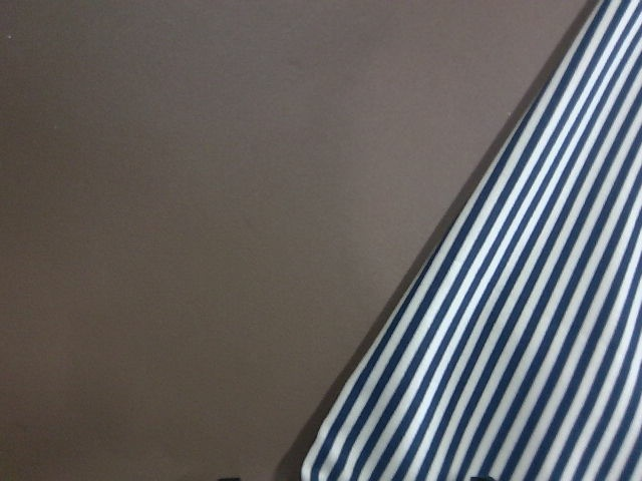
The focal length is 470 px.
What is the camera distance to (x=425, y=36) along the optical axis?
18.6 centimetres

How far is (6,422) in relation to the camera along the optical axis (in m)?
0.17

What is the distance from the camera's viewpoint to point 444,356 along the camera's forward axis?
0.542 feet

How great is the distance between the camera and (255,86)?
0.18 metres

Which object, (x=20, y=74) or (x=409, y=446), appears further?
(x=20, y=74)

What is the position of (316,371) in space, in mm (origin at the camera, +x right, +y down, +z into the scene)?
(-2, 46, 167)

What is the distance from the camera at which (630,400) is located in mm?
159

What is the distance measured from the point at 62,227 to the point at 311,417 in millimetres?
117

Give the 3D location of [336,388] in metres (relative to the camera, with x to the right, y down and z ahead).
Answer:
(0.005, 0.052, 0.166)

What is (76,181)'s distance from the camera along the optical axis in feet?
0.59

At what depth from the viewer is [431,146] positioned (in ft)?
0.59

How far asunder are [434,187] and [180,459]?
135 mm

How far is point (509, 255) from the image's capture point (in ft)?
0.56

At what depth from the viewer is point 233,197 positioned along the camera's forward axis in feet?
0.58

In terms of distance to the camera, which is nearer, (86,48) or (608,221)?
(608,221)

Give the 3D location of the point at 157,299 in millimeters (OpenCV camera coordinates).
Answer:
(-61, 21, 173)

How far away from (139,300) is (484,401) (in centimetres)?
12.9

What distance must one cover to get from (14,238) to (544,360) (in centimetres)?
20.0

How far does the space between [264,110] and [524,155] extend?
0.10 meters

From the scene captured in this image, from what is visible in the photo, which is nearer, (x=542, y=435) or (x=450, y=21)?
(x=542, y=435)

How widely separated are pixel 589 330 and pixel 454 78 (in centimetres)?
10.6
